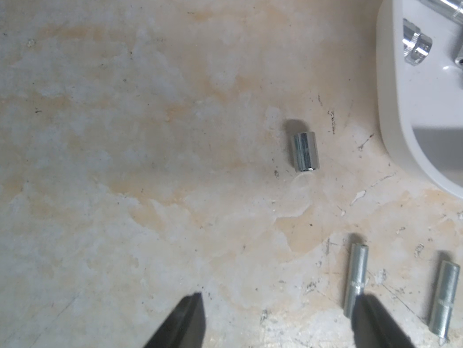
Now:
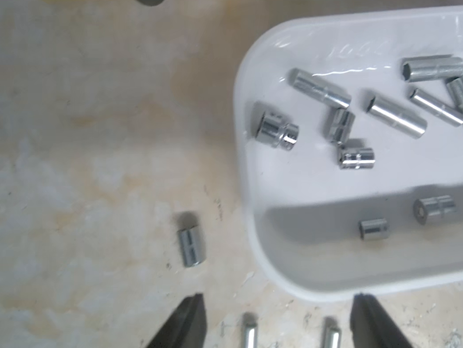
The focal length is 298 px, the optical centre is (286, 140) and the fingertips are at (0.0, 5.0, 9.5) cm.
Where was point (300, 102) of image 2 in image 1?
[429, 17]
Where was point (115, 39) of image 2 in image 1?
out of view
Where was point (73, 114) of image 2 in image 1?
[191, 8]
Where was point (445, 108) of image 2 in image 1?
out of view
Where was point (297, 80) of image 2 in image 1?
out of view
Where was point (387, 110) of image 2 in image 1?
out of view
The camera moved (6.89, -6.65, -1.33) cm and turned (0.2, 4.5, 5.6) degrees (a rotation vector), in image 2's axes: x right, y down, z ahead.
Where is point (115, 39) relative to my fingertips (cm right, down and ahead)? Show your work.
Same point in image 1: out of view, so can't triangulate
Estimated depth ≈ 24.5 cm
Right of the camera ≈ -14.0 cm
Down from the camera ≈ -7.8 cm
Offset = (right, down, depth) − fingertips = (-14.0, -7.8, 24.5) − (0.0, 5.0, 9.5) = (-14.0, -12.8, 15.0) cm
Between the fingers? no
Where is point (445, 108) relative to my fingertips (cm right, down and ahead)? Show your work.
Same point in image 1: out of view, so can't triangulate
Estimated depth ≈ 25.3 cm
Right of the camera ≈ 13.5 cm
Down from the camera ≈ -2.5 cm
Offset = (right, down, depth) − fingertips = (13.5, -2.5, 25.3) − (0.0, 5.0, 9.5) = (13.5, -7.5, 15.8) cm
Between the fingers? no
